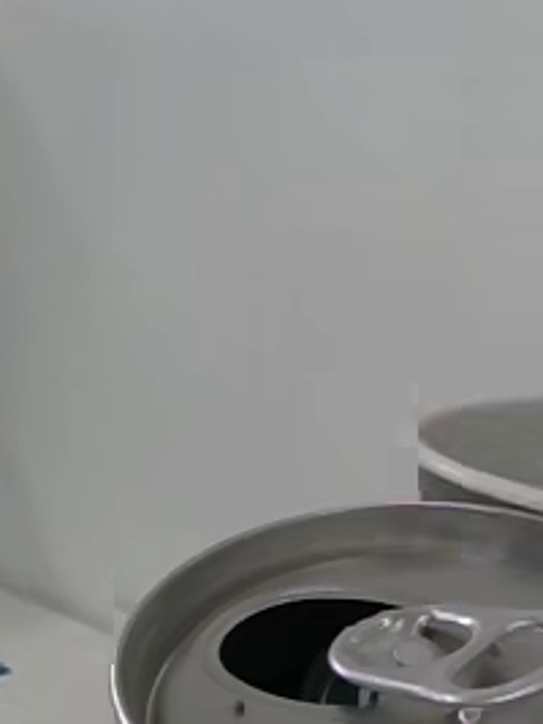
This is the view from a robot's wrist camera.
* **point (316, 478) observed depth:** 601 mm.
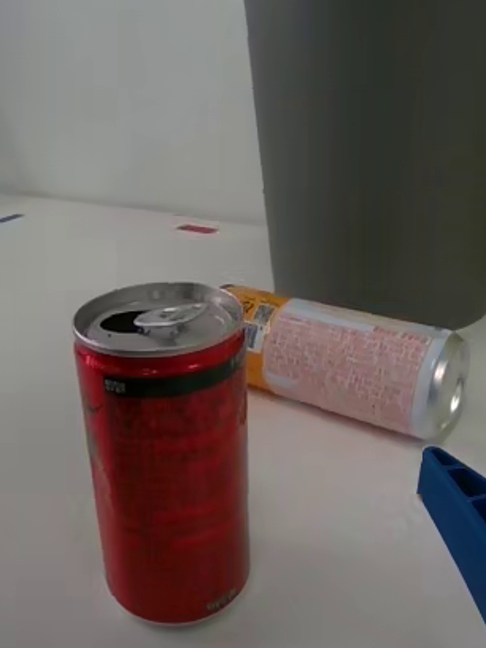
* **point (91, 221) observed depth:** 704 mm.
